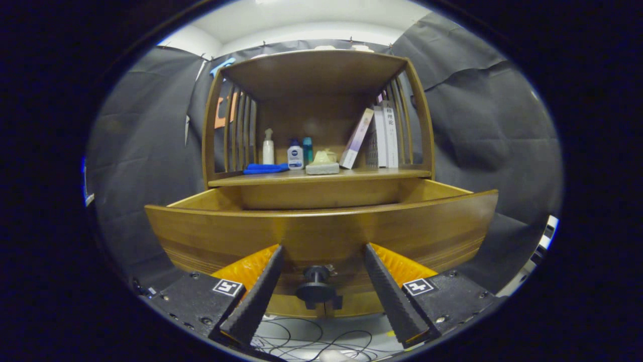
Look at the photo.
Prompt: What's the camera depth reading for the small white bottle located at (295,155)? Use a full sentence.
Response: The camera depth at the small white bottle located at (295,155) is 60.5cm.

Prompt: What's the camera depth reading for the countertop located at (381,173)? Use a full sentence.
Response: The camera depth at the countertop located at (381,173) is 32.7cm.

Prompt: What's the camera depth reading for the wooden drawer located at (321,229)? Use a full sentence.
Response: The camera depth at the wooden drawer located at (321,229) is 13.9cm.

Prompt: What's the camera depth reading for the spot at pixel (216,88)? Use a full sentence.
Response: The camera depth at the spot at pixel (216,88) is 27.7cm.

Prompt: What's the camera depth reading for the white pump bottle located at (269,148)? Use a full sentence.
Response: The camera depth at the white pump bottle located at (269,148) is 59.5cm.

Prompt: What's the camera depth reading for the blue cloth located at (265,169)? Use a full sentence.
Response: The camera depth at the blue cloth located at (265,169) is 50.6cm.

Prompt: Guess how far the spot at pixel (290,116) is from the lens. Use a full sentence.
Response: The camera depth at the spot at pixel (290,116) is 62.2cm.

